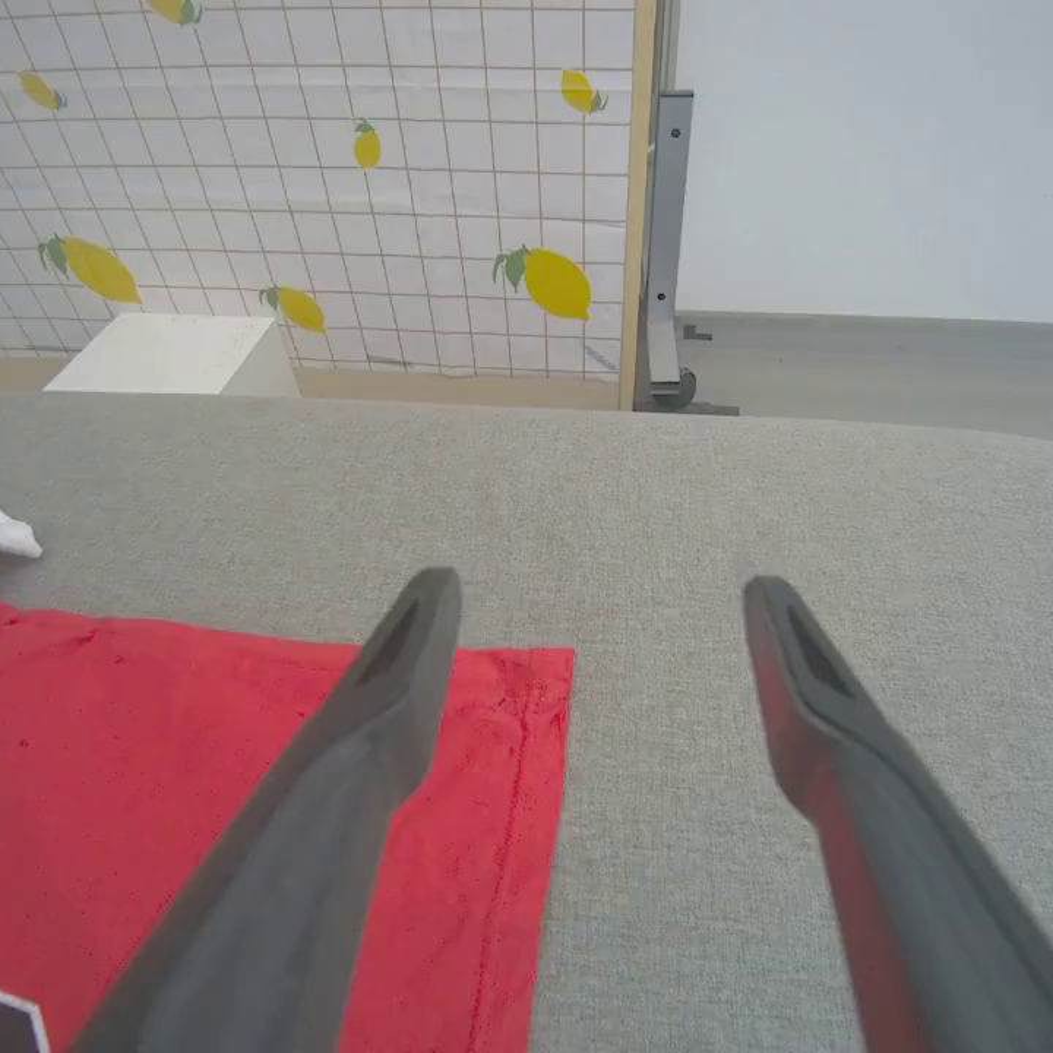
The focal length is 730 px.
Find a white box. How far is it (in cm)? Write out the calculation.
Position in the image: (164, 356)
Opposite edges: (80, 351), (286, 356)
Apparent size = √((286 - 80)² + (356 - 351)²) = 206 px
Actual size ≈ 25.3 cm
Depth = focal length · actual size / apparent size = 730 · 25.3 / 206 = 89.7 cm
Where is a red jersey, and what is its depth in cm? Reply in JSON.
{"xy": [75, 704], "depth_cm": 28.3}
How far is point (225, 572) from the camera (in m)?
0.337
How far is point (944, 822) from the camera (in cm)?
6.8
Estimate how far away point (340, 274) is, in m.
0.901
